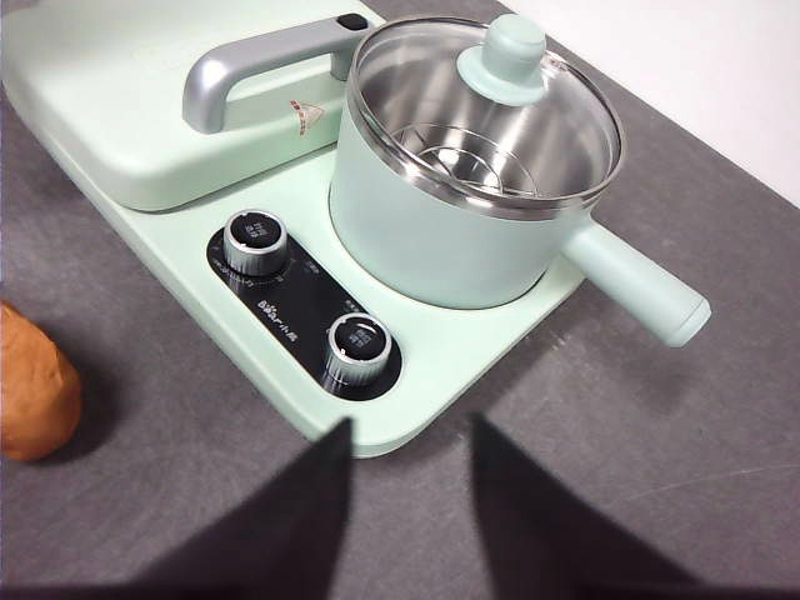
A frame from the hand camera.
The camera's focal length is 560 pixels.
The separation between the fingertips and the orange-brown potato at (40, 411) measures 21.9 centimetres.
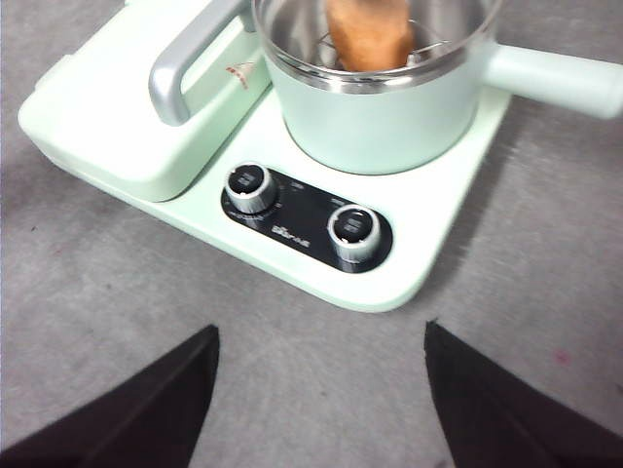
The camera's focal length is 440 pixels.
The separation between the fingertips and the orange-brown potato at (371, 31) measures 22.8 centimetres.
